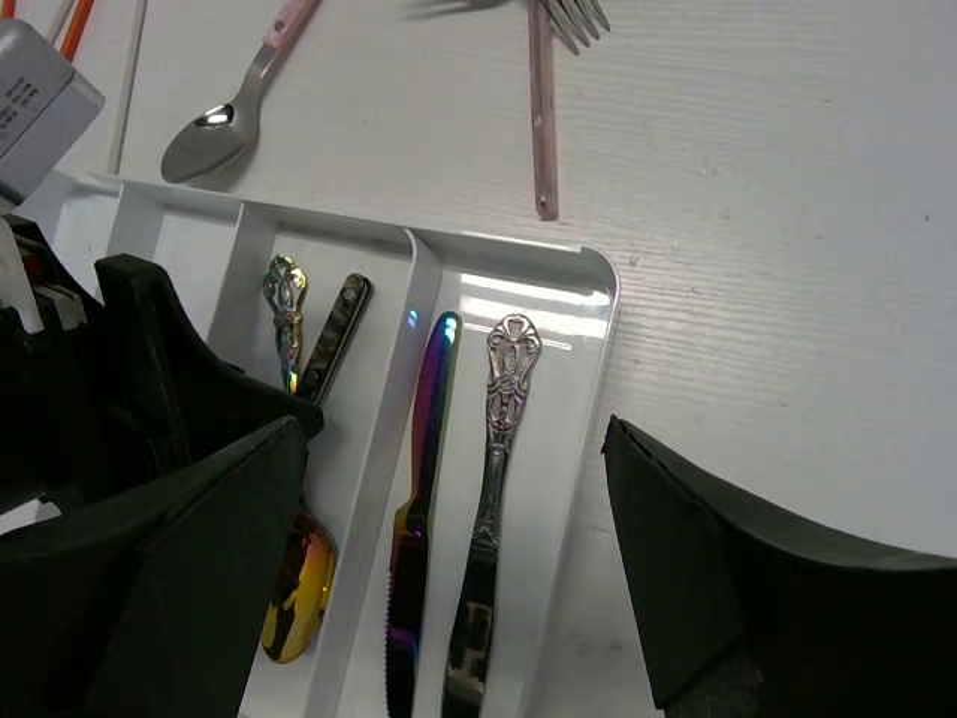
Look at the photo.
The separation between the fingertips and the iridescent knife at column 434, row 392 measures 14.5 cm.
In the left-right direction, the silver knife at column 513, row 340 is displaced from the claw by 2.2 cm to the right.
